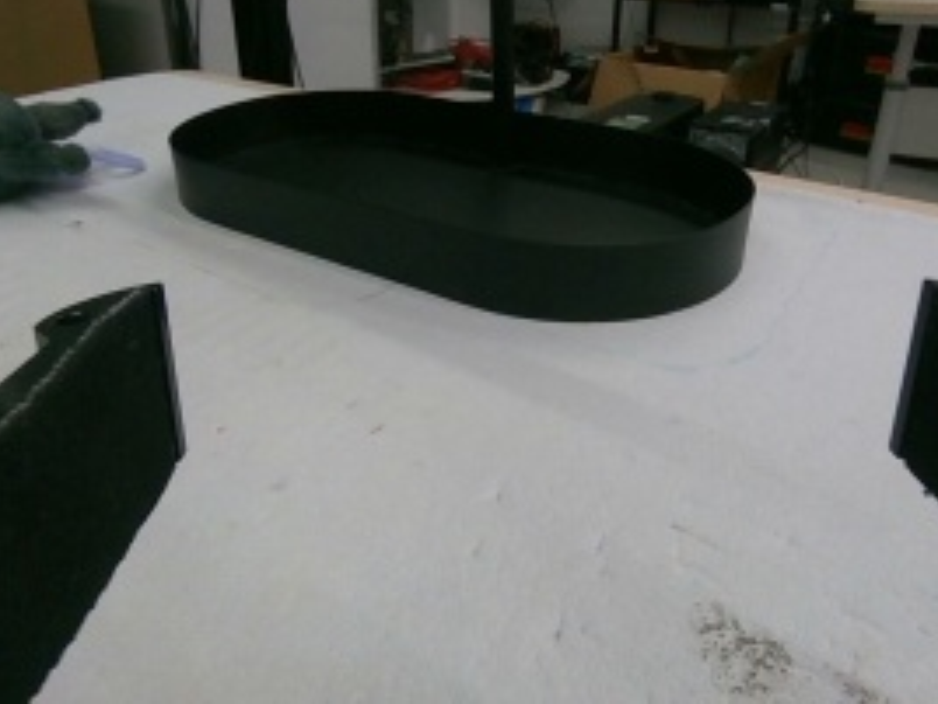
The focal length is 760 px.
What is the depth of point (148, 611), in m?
0.160
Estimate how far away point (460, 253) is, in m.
0.276
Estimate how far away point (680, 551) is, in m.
0.173
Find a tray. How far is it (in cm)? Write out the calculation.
Location: (544, 218)
Opposite edges: (173, 156), (742, 251)
Size in the image = sqrt((742 - 173)^2 + (251 - 156)^2) = 577 px
Actual size: about 25.2 cm
Depth = focal length * actual size / size in the image = 760 * 25.2 / 577 = 33.2 cm
